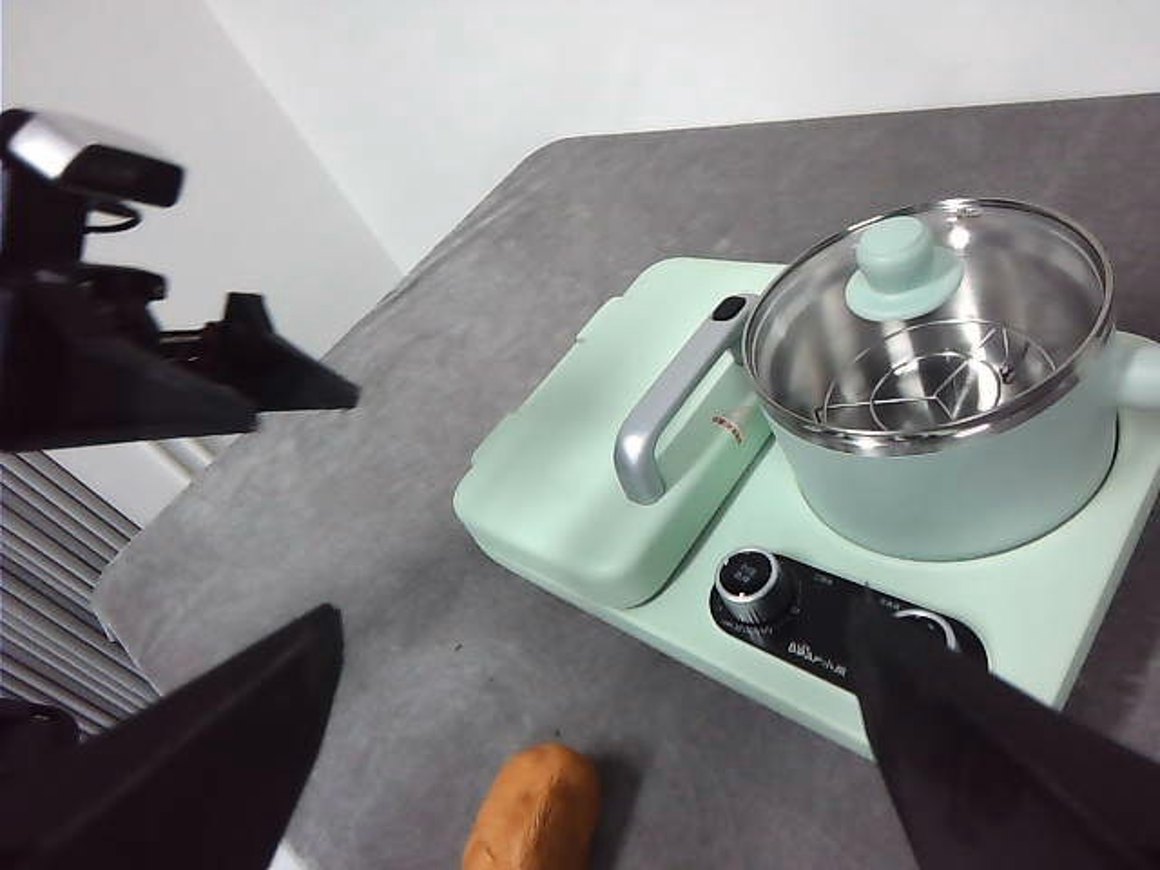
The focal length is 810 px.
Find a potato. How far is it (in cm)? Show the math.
Location: (530, 809)
Edge pixels: (481, 806), (600, 806)
Size in the image = 600 − 481 = 119 px
True size ≈ 6.1 cm
Depth = focal length × true size / size in the image = 810 × 6.1 / 119 = 41.5 cm
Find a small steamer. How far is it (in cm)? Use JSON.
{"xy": [952, 463], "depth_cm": 33.1}
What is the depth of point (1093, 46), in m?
0.635
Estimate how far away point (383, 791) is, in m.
0.502
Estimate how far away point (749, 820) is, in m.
0.397
